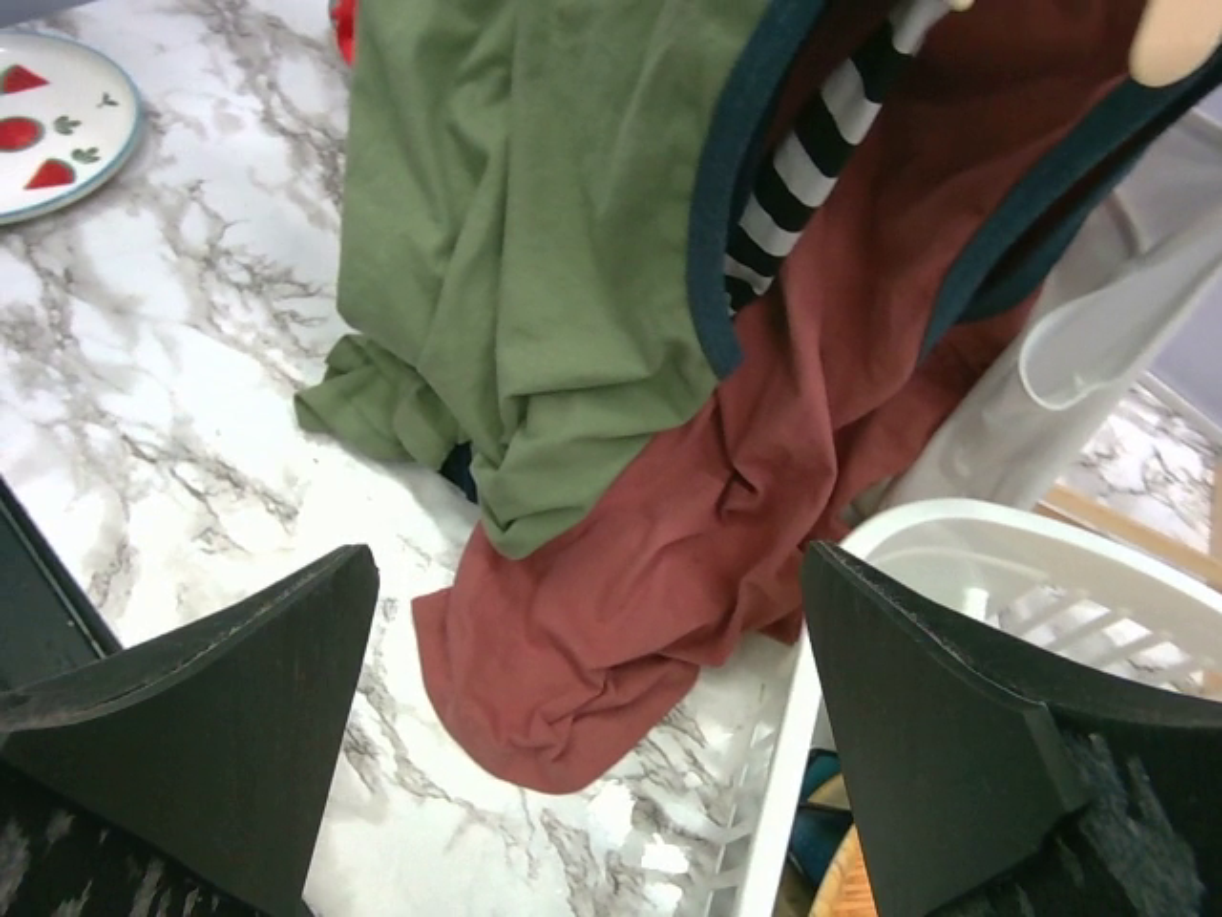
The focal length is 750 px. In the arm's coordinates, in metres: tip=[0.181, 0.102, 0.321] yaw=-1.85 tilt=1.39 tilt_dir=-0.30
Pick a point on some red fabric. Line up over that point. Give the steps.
Red fabric: at (562, 650)
Spot straight below the gripper: (525, 769)
Offset right in the image: about 0.017 m
Offset up in the image: about 0.062 m
Image right, in the arm's axes = (cos(yaw), sin(yaw)) = (cos(-1.85), sin(-1.85)) = (-0.276, -0.961)
Image up, in the arm's axes = (-sin(yaw), cos(yaw)) = (0.961, -0.276)
Move = offset right * image right + offset up * image up = 0.017 * (-0.276, -0.961) + 0.062 * (0.961, -0.276) = (0.055, -0.033) m
New position = tip + move = (0.181, 0.102) + (0.055, -0.033) = (0.236, 0.069) m
Length of the move = sqrt(0.055^2 + (-0.033)^2) = 0.064 m
Lined up before the move (within 0.02 m)? 0.064 >= 0.02, so no
